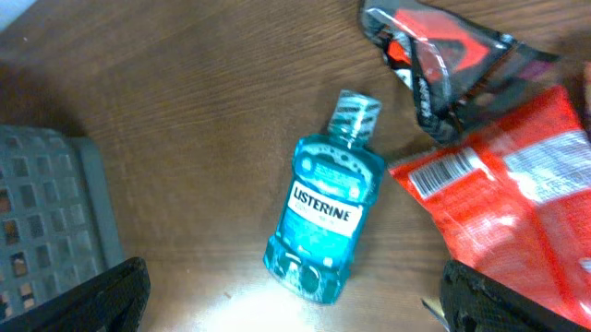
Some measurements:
Question: Which way would a fan aimed from the bottle at pixel [337, 170] at the barcode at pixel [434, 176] push the air, left or right as seen by the camera?
Answer: right

Question: If I'm facing the camera, should I look to my left or right of the bottle at pixel [337, 170] to find the barcode?
Answer: left

